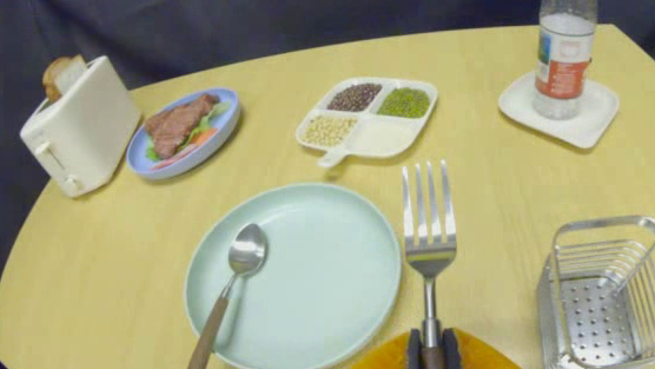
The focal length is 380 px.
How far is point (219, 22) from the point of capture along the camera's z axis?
803 mm

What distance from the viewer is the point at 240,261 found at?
36.0cm

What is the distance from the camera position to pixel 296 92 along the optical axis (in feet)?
1.970

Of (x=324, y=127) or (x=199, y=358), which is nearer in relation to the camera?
(x=199, y=358)

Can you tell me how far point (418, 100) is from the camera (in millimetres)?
473

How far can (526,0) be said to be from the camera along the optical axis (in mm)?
654

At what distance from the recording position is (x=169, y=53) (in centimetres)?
87.0

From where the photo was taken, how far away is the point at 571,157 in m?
0.338

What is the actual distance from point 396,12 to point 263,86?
1.160 ft

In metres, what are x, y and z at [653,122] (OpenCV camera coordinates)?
(0.383, -0.086, 0.325)

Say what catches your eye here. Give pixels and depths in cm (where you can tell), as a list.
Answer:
- spoon (227, 295): 31.9 cm
- plate (321, 287): 32.0 cm
- fork (429, 228)
- holder (617, 297): 21.8 cm

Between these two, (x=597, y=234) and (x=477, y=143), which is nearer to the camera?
(x=597, y=234)

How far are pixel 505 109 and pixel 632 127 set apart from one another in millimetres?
161

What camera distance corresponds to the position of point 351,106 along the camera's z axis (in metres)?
0.503

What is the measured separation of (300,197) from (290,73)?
1.190ft

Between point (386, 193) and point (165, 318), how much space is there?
280 mm

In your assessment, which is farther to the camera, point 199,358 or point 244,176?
point 244,176

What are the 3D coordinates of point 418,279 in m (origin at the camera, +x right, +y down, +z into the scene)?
(0.072, 0.091, 0.299)
